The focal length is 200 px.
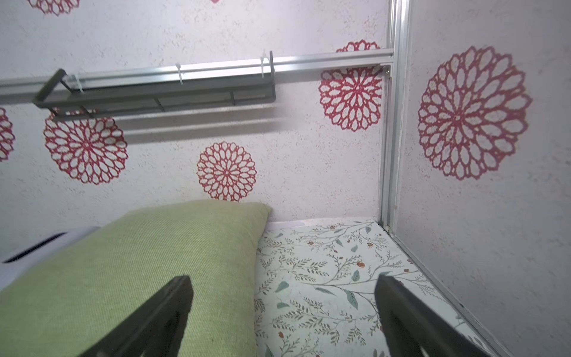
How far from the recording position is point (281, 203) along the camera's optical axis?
617 millimetres

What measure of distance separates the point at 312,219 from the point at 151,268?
0.45 metres

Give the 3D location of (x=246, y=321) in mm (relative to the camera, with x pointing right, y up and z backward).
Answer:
(-47, -174, -253)

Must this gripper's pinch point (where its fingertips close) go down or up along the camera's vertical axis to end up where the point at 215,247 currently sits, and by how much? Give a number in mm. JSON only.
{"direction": "down", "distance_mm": 59}

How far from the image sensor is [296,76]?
0.52m

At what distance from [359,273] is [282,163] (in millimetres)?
322

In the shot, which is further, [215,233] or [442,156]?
[442,156]

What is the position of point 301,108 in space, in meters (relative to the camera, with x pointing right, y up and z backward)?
(0.051, 0.169, -0.546)

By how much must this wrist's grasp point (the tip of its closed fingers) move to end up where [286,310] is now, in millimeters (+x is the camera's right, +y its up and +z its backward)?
(5, -169, -252)

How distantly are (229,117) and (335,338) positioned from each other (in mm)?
501

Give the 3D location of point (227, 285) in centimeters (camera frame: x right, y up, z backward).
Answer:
(-7.7, -14.3, -27.7)

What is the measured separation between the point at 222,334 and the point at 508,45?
0.51 meters

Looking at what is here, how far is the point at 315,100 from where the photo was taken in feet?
1.77

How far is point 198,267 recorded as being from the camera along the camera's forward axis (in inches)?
11.29

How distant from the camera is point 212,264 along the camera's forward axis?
0.30 m

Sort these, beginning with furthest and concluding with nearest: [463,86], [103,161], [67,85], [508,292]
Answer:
[103,161] → [67,85] → [463,86] → [508,292]

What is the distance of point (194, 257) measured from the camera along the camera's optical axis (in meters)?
0.30

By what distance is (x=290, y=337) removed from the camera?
305mm

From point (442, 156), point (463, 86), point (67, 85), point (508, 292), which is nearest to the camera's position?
point (508, 292)

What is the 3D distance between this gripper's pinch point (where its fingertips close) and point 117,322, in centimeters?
25.5

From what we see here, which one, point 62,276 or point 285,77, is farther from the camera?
point 285,77

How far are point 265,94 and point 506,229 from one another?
0.47m

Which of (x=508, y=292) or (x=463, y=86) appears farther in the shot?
(x=463, y=86)

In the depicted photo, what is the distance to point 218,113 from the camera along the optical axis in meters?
0.54

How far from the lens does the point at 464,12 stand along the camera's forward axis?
1.094 ft

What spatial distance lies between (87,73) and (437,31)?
774 millimetres

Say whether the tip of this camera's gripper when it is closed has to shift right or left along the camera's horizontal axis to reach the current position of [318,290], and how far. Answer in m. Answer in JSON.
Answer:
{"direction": "right", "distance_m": 0.067}
